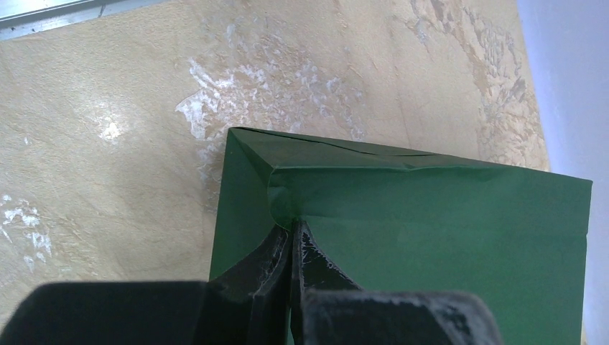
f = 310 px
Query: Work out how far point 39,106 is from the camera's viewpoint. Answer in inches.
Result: About 5.5 inches
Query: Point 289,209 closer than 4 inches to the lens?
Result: No
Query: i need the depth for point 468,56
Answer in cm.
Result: About 26.9 centimetres
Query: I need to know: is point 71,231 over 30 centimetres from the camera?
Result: No
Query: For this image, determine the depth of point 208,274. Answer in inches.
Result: About 7.0 inches
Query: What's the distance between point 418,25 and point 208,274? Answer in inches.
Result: About 9.3 inches
